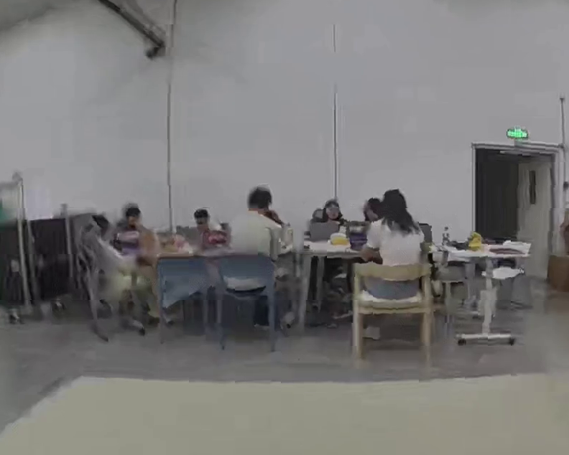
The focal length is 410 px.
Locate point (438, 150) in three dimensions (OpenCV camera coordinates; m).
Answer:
(2.210, -1.199, 5.699)

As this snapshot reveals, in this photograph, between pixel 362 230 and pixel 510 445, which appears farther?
pixel 362 230

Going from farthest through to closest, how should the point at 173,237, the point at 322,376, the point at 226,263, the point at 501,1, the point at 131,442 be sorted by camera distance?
the point at 501,1 → the point at 173,237 → the point at 226,263 → the point at 322,376 → the point at 131,442

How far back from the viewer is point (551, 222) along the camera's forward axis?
220.85 inches

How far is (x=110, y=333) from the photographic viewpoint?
390.9 cm

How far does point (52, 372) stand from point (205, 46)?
5.200 metres

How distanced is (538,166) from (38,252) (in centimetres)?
749.5

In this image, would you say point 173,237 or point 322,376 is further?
point 173,237

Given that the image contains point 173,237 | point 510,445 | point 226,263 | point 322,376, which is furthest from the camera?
point 173,237

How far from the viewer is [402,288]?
280.9 cm

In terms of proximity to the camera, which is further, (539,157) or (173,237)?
(539,157)

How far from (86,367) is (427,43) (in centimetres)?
602.3

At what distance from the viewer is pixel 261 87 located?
605.9 cm

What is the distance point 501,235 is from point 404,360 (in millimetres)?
4669

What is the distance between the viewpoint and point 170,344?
3444 millimetres

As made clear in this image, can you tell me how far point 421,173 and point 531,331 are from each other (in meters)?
3.151

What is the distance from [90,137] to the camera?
256.56 inches

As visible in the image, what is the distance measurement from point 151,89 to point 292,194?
293.6 centimetres

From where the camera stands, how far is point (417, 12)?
5.687 meters

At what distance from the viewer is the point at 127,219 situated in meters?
4.899

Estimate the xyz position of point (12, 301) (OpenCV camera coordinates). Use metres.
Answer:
(-3.507, 0.742, 4.509)

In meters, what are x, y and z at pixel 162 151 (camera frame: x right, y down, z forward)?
(-1.942, -1.231, 6.322)

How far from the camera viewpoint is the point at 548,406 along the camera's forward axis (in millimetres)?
930
